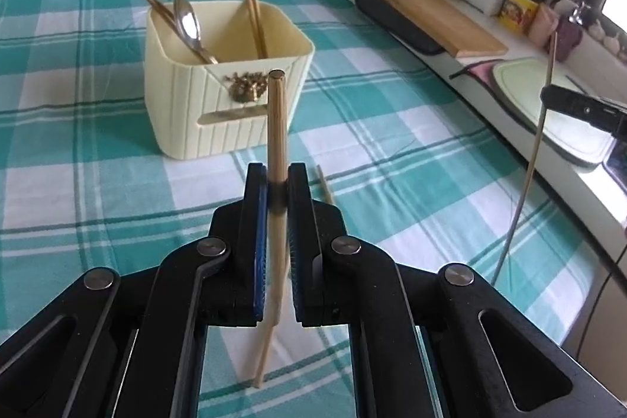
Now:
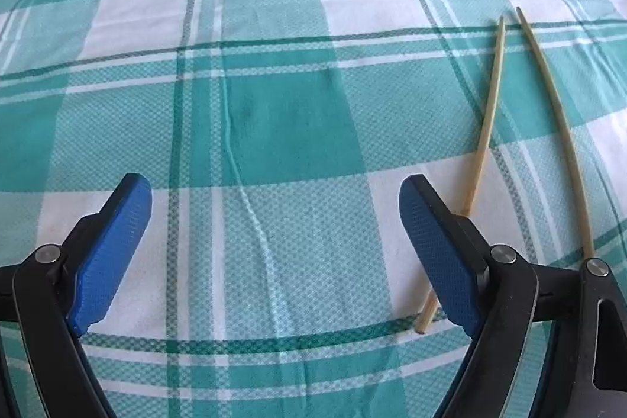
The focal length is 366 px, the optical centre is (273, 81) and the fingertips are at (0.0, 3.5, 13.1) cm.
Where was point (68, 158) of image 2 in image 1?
[19, 306]
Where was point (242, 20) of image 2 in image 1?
[115, 199]
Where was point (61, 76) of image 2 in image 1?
out of view
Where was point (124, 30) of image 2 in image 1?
[33, 205]
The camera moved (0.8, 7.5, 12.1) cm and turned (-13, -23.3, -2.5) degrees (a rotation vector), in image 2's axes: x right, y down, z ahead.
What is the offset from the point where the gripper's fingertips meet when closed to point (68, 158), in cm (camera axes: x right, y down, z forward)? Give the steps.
In image 1: (19, 306)
Lens distortion: too large to triangulate
Depth ≈ 18.6 cm
Right of the camera ≈ -11.9 cm
Down from the camera ≈ 4.5 cm
Offset = (right, down, depth) − fingertips = (-11.9, 4.5, 18.6) − (0.0, 3.5, 13.1) = (-11.9, 1.0, 5.5) cm
Between the fingers? no
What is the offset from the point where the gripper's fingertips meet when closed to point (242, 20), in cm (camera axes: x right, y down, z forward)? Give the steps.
In image 1: (115, 199)
Lens distortion: too large to triangulate
Depth ≈ 25.4 cm
Right of the camera = (x − centre x) × depth ÷ focal length = (242 − 273) × 25.4 ÷ 366 = -2.2 cm
Down from the camera = (y − centre y) × depth ÷ focal length = (20 − 81) × 25.4 ÷ 366 = -4.2 cm
Offset = (right, down, depth) − fingertips = (-2.2, -4.2, 25.4) − (0.0, 3.5, 13.1) = (-2.2, -7.7, 12.3) cm
Between the fingers? no
